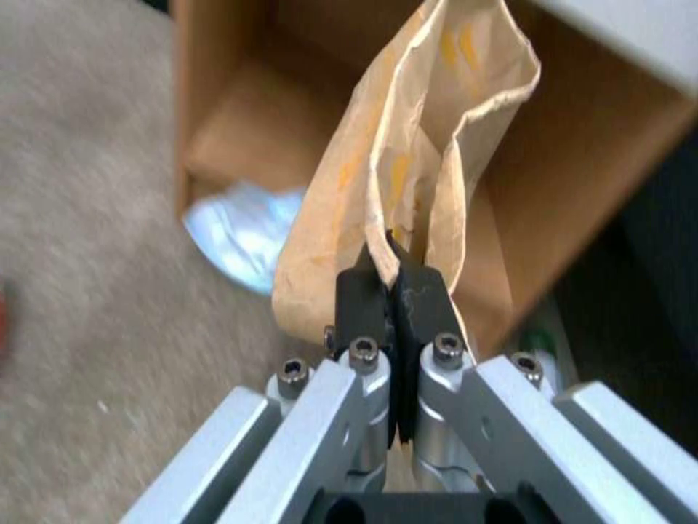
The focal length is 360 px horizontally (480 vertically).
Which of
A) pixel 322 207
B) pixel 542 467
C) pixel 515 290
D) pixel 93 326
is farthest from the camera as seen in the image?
pixel 515 290

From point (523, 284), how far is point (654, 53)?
0.200 metres

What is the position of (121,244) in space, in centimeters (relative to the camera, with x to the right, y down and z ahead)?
(-23.3, -1.5, 36.2)

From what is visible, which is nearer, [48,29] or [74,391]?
[74,391]

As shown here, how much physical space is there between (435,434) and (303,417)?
0.128 ft

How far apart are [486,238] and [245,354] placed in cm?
31.4

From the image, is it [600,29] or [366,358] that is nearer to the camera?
[366,358]

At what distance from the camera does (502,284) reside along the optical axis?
0.425 metres

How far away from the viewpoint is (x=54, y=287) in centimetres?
32.0

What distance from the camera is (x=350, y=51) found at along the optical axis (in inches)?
22.53

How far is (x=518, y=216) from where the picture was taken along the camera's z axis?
0.439 meters

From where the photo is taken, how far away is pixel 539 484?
6.4cm

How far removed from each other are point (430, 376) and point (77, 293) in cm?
35.9

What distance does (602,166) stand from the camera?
0.339 metres

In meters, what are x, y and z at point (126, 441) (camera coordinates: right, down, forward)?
(-0.178, 0.106, 0.282)

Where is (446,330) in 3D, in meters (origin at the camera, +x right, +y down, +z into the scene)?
(0.027, 0.014, 0.099)

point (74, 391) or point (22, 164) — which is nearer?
point (74, 391)

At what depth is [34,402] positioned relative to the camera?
0.275m

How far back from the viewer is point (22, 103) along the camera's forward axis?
404mm

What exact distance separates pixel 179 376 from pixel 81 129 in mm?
272

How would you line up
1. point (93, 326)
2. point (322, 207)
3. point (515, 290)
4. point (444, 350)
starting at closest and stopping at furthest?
point (444, 350)
point (322, 207)
point (93, 326)
point (515, 290)

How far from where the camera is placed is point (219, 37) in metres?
0.371

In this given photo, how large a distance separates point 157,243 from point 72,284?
0.079 meters
